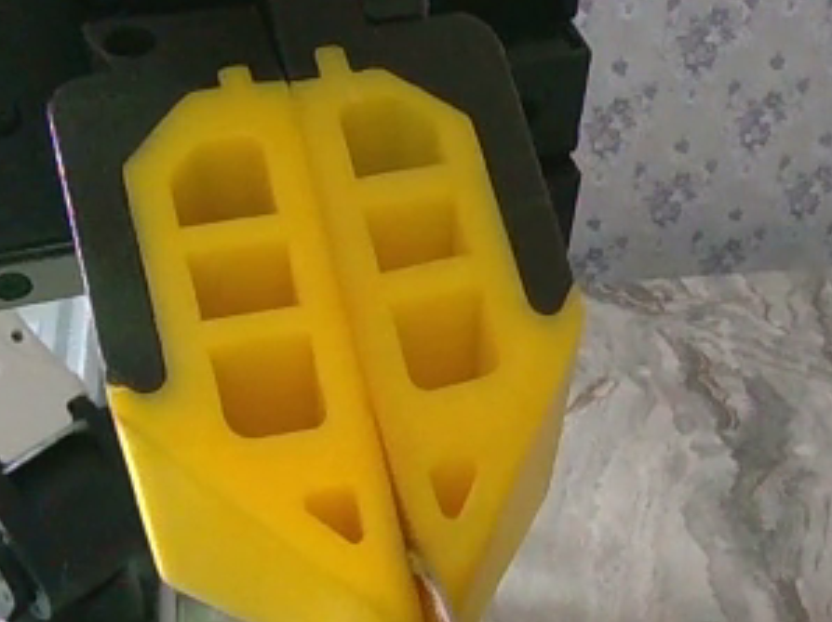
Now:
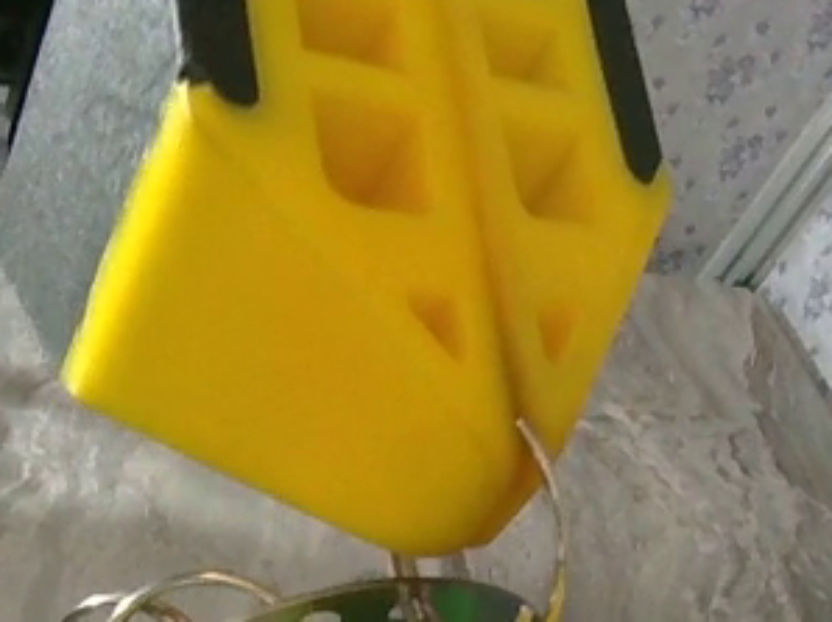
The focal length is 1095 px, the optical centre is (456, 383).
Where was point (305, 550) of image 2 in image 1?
[632, 613]
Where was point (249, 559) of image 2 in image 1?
out of view
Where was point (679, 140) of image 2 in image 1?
out of view
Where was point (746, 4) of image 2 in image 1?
out of view
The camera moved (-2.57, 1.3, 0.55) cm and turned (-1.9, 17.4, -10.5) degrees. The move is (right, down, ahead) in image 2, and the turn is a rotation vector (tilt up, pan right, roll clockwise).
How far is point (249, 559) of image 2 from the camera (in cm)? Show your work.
In image 1: out of view, so can't triangulate
Depth ≈ 56.8 cm
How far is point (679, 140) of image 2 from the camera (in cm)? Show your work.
In image 1: out of view, so can't triangulate
Depth ≈ 90.1 cm
